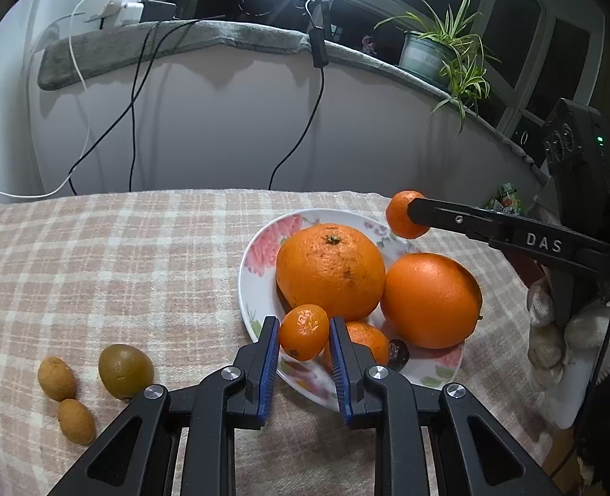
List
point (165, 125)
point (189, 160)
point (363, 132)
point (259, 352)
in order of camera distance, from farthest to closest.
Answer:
point (363, 132)
point (189, 160)
point (165, 125)
point (259, 352)

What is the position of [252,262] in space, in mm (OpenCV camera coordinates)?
(-34, 10, 168)

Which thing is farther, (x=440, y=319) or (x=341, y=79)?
(x=341, y=79)

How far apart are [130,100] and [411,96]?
0.478 metres

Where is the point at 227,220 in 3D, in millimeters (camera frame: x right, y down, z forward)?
(-74, -27, 238)

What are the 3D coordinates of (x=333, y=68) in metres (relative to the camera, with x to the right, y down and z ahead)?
(0.044, -0.284, 0.334)

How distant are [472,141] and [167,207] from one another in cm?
65.6

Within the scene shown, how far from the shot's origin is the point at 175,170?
0.386 meters

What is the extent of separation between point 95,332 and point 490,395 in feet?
1.060

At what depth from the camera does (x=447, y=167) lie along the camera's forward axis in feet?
1.806

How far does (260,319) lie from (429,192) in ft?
1.980

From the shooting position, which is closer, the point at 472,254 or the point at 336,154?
the point at 472,254

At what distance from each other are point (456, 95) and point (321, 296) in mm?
417

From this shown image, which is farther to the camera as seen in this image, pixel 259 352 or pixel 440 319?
pixel 440 319

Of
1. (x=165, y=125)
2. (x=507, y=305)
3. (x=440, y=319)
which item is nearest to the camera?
(x=440, y=319)

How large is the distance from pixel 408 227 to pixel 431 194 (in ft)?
1.691

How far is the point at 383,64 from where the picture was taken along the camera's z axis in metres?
0.339

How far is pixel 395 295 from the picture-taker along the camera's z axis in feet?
0.517

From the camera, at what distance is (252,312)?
14.2cm

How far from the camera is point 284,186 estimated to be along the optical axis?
0.480 meters

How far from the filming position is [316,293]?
14.3cm

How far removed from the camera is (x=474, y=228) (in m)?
0.128

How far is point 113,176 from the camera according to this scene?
344mm
